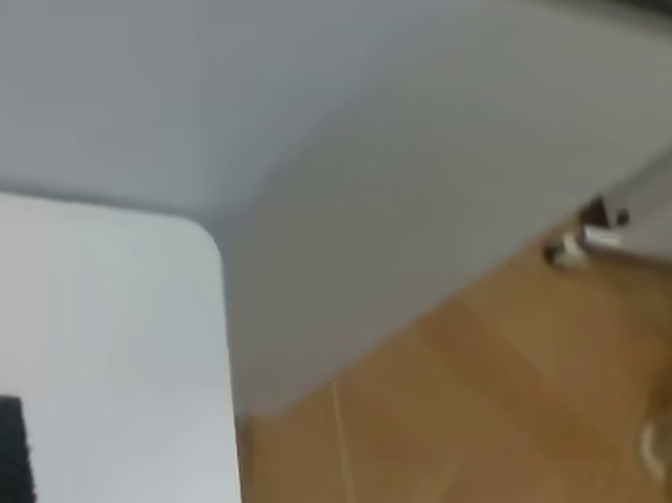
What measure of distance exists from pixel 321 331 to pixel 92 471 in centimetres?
44.8

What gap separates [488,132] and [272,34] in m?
0.240

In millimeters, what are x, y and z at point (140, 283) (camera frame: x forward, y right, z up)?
(662, -123, -20)

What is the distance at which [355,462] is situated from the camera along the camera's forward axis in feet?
5.297

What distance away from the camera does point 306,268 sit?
865 mm

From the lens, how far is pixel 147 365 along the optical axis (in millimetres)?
637

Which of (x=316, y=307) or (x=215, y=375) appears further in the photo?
(x=316, y=307)

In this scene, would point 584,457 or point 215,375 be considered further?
point 584,457

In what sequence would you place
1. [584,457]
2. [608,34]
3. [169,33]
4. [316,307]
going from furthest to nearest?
[584,457] > [316,307] > [608,34] > [169,33]

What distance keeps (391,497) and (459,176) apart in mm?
964

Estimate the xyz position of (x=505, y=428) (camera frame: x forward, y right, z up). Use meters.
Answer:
(1.816, 0.296, -0.309)

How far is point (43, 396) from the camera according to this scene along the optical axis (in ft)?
1.952

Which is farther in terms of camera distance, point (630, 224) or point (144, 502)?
point (630, 224)

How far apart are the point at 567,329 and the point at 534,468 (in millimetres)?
333

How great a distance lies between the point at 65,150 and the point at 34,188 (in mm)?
49

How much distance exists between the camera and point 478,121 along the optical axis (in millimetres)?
685

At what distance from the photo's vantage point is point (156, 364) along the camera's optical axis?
0.641 metres

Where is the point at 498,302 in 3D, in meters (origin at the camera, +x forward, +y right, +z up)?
(1.964, 0.309, -0.097)

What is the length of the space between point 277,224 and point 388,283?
185 millimetres

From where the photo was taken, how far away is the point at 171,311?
66.4 cm

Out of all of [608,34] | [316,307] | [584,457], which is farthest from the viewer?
[584,457]

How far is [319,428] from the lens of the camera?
1610mm

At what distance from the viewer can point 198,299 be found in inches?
26.71
